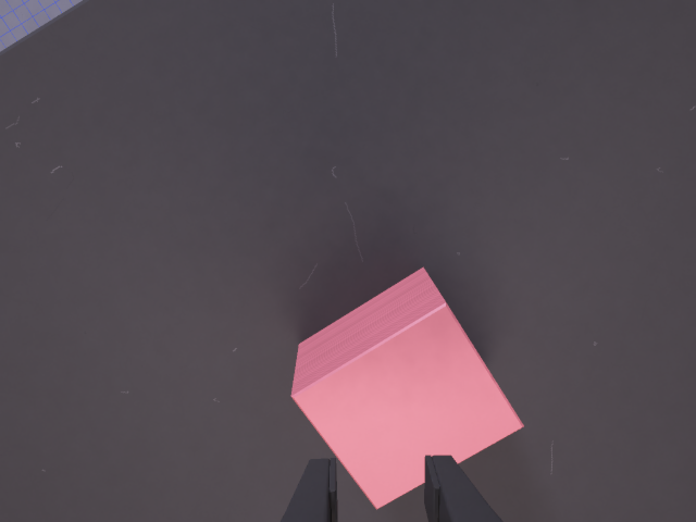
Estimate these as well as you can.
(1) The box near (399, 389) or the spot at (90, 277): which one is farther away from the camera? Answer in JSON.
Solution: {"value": "spot at (90, 277)"}
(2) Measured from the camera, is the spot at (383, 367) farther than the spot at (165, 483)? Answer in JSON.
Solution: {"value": false}
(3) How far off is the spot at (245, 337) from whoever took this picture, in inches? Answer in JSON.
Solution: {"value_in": 9.5}
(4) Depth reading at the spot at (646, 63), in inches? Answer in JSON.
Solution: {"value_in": 8.5}
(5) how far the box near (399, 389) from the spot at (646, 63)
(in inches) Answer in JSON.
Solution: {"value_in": 6.7}
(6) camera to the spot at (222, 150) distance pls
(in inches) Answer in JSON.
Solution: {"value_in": 8.7}
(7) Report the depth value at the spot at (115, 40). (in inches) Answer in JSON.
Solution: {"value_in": 8.2}
